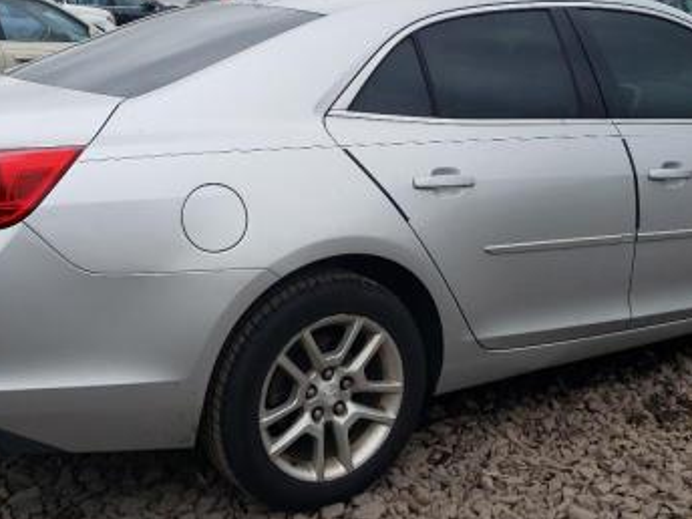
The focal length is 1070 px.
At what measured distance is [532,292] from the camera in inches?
138

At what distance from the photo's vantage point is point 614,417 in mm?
3866

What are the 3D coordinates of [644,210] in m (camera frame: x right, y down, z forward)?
(1.04, -0.17, 3.71)

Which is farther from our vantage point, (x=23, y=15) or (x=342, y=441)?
(x=23, y=15)

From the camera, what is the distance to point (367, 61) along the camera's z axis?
10.8 ft

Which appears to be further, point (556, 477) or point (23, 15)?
point (23, 15)

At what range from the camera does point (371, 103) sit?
10.6 feet

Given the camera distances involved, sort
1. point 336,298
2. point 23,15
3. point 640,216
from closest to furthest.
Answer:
1. point 336,298
2. point 640,216
3. point 23,15

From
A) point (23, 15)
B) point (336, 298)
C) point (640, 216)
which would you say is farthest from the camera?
point (23, 15)

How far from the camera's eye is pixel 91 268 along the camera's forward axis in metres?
2.74

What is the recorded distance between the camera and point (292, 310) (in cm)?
296

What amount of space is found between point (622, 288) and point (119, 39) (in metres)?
2.01

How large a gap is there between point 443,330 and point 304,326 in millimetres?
538

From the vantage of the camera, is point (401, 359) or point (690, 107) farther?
point (690, 107)

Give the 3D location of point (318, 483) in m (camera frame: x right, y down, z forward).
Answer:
(-0.08, 0.65, 3.17)

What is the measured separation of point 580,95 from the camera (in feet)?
12.1

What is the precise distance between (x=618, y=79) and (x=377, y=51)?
3.34ft

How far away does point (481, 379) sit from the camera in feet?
11.6

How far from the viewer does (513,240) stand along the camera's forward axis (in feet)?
11.1

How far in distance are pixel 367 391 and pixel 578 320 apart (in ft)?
2.86

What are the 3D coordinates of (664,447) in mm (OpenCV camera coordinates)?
(1085, 639, 3637)

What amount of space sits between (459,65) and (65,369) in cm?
157

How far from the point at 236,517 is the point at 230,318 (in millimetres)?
693
